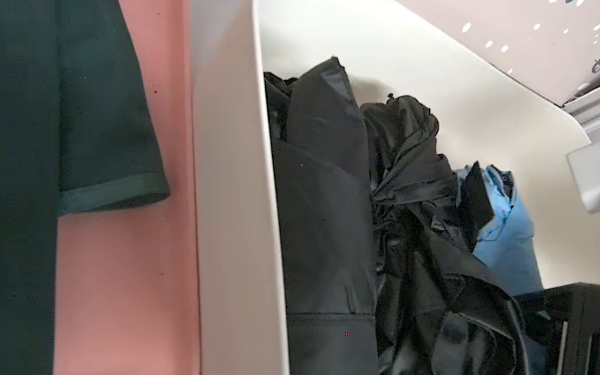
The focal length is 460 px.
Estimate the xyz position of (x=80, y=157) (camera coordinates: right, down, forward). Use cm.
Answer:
(-8.3, -1.0, 18.8)

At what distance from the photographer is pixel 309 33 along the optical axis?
0.25 metres

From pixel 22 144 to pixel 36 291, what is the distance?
0.05m

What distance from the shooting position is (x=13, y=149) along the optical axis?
172 millimetres

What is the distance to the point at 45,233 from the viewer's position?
16.8cm

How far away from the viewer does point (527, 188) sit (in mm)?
435

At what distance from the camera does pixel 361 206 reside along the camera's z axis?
188 mm

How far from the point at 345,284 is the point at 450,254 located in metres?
0.05

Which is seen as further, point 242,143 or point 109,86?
point 109,86

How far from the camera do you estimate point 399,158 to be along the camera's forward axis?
233 mm

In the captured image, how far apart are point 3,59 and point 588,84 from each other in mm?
722

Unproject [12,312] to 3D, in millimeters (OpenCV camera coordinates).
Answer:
(-91, 38, 154)

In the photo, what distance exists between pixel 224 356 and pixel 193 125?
4.03 inches

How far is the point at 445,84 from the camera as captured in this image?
306 millimetres

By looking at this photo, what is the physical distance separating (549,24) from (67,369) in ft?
1.89

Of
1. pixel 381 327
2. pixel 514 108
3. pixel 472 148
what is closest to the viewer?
pixel 381 327

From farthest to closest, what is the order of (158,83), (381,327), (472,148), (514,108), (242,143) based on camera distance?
(472,148)
(514,108)
(158,83)
(381,327)
(242,143)

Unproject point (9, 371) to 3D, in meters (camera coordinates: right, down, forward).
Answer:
(-0.089, 0.054, 0.148)

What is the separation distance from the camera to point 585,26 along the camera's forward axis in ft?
1.79

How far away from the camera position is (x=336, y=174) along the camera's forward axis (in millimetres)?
184

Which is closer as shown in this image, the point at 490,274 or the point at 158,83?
the point at 490,274

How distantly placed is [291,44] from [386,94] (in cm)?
8.1
